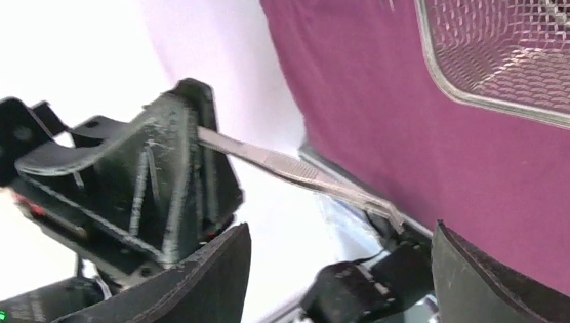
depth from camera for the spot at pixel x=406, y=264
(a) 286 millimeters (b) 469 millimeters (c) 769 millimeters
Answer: b
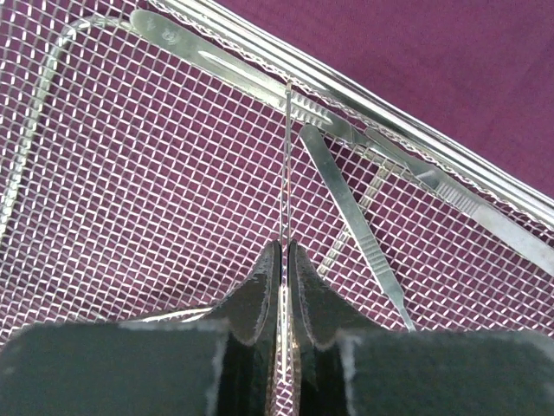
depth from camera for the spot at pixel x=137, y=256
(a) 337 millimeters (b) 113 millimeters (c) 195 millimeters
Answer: c
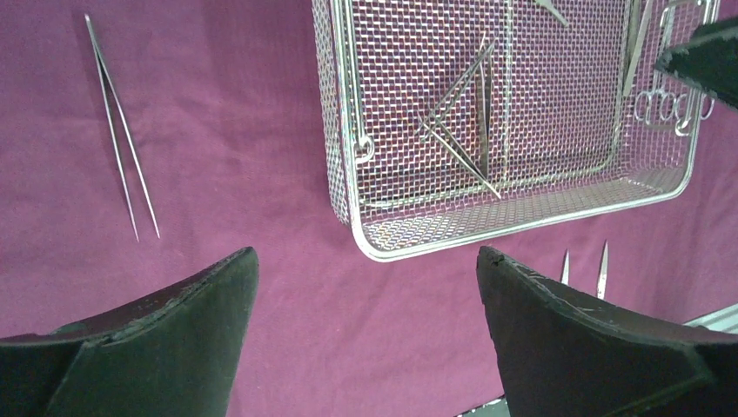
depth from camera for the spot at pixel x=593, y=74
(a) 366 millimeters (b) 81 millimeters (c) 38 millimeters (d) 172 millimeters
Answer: a
